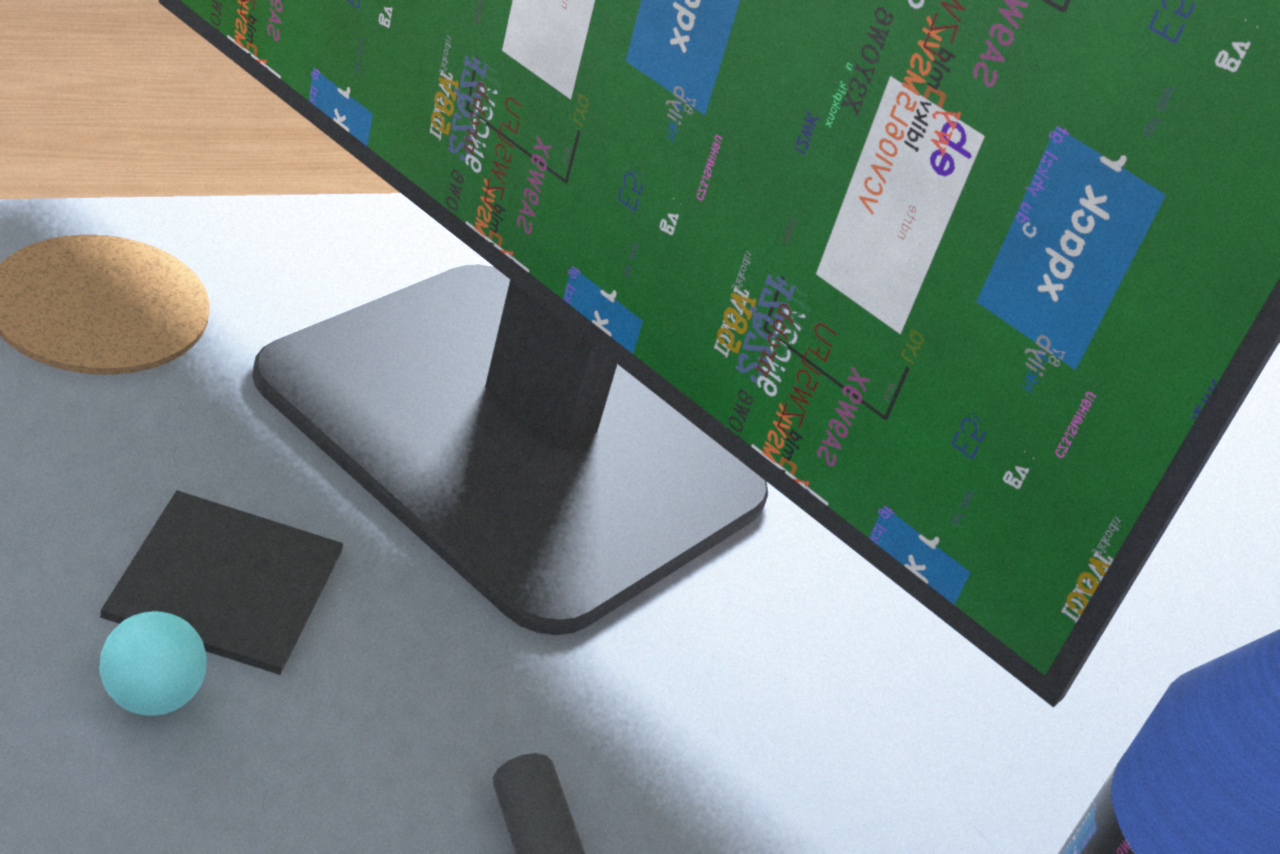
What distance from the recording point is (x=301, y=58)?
33.26 inches

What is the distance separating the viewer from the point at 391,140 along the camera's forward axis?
32.34 inches

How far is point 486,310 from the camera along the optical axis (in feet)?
2.97

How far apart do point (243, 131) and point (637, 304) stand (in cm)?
148.6

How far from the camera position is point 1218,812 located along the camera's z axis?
51.4cm

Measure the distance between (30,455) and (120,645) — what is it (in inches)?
5.86

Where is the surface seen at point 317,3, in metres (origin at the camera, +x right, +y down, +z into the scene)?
(-0.152, -0.200, 0.821)

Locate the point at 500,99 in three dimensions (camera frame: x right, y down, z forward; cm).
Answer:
(-6.1, -14.3, 76.1)

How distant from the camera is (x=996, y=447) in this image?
64.8 cm

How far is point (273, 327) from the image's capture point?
870mm

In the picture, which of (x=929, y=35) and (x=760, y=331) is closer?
(x=929, y=35)

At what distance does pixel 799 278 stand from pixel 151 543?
0.970ft

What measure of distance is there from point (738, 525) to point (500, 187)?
0.20 metres

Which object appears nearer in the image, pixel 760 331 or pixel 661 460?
pixel 760 331

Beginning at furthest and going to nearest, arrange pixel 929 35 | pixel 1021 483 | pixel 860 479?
1. pixel 860 479
2. pixel 1021 483
3. pixel 929 35

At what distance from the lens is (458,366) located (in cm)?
86.5

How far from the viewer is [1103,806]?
56.4 cm
